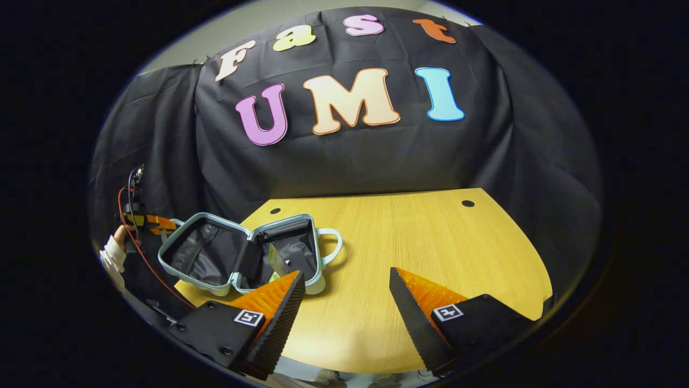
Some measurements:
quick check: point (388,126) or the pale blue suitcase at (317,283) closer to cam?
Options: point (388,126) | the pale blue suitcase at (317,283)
the pale blue suitcase at (317,283)
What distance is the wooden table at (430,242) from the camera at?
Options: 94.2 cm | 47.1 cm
47.1 cm
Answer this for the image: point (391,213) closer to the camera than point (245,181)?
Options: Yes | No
Yes
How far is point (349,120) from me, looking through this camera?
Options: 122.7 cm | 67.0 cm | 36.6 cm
67.0 cm
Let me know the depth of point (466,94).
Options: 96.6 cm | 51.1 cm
51.1 cm
